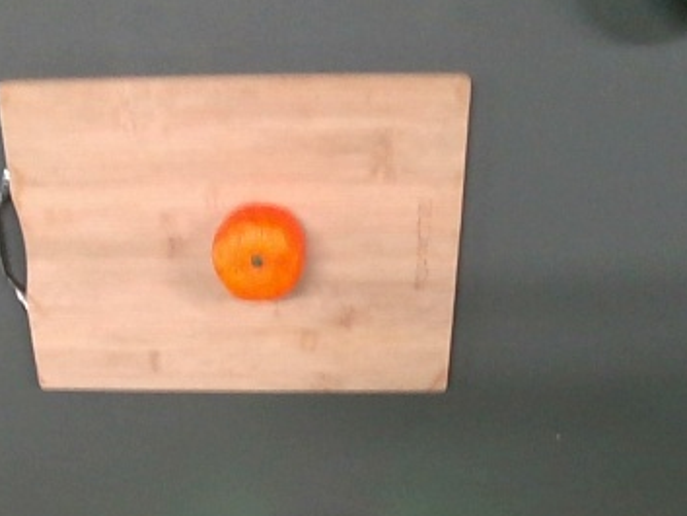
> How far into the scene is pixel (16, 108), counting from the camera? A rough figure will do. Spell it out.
Five hundred twenty-six millimetres
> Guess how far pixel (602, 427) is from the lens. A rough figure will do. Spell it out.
Six hundred twenty-seven millimetres
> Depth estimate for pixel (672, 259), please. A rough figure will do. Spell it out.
Five hundred ninety-three millimetres
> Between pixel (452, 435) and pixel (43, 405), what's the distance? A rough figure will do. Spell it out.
Three hundred forty millimetres
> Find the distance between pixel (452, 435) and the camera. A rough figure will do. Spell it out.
Six hundred twenty-two millimetres
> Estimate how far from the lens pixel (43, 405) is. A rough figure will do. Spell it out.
Five hundred ninety-seven millimetres
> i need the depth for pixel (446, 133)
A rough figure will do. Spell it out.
Five hundred forty-eight millimetres
